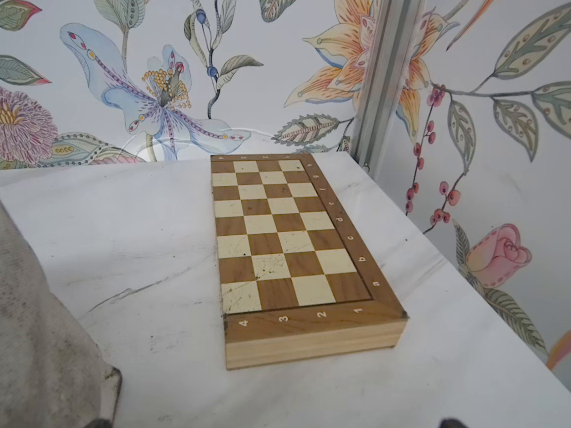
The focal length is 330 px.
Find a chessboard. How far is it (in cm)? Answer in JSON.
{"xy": [308, 299], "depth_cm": 22.8}
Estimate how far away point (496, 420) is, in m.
0.21
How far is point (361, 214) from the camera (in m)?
0.37
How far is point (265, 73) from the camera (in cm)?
44.8
